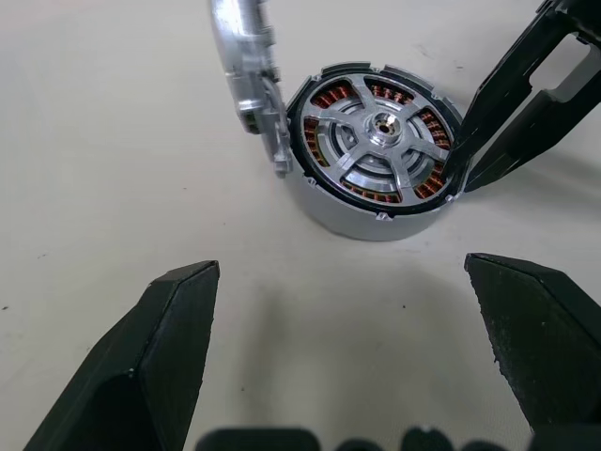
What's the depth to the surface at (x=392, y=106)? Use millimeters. Around 172 millimeters.
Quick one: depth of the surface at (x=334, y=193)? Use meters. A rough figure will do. The surface at (x=334, y=193) sits about 0.15 meters away.
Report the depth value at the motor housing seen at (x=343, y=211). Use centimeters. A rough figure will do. 15 centimeters, roughly.
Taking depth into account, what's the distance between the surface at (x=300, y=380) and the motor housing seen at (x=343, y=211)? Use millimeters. Just about 64 millimeters.
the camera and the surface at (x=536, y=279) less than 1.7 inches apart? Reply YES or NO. NO.
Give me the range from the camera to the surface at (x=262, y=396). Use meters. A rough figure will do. Around 0.12 meters.
